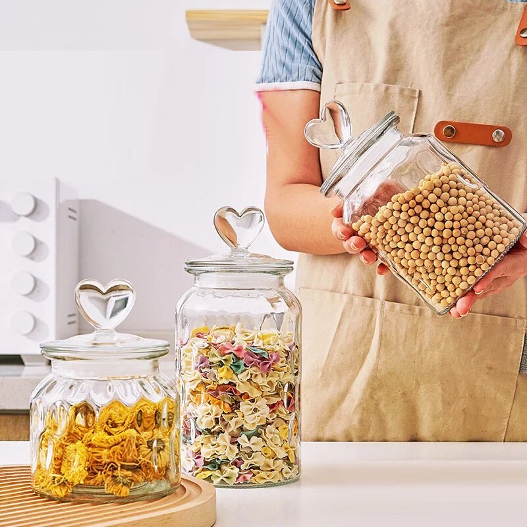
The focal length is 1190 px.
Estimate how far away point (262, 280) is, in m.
1.00
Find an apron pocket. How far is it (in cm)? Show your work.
Pixel: (338, 363)
Opposite edges: (336, 440), (340, 294)
Size in pixels = sqrt((340 - 336)**2 + (440 - 294)**2) = 146 px
True size ~ 16.1 cm
Distance = focal length * true size / size in pixels = 1190 * 16.1 / 146 = 131.2 cm
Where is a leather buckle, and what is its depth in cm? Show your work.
Pixel: (472, 133)
Opposite edges: (433, 130), (512, 137)
Size in pixels = sqrt((512 - 433)**2 + (137 - 130)**2) = 79 px
True size ~ 8.5 cm
Distance = focal length * true size / size in pixels = 1190 * 8.5 / 79 = 128.0 cm
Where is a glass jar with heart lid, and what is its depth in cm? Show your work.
Pixel: (239, 363)
Opposite edges: (233, 209), (243, 485)
Size in pixels = sqrt((243 - 233)**2 + (485 - 209)**2) = 276 px
True size ~ 22.6 cm
Distance = focal length * true size / size in pixels = 1190 * 22.6 / 276 = 97.4 cm
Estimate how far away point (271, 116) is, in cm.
134.6
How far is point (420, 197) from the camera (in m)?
0.98
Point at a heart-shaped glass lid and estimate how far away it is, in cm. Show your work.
Pixel: (105, 325)
Opposite edges: (40, 345), (168, 342)
Size in pixels = sqrt((168 - 40)**2 + (345 - 342)**2) = 128 px
True size ~ 9.7 cm
Distance = focal length * true size / size in pixels = 1190 * 9.7 / 128 = 90.2 cm
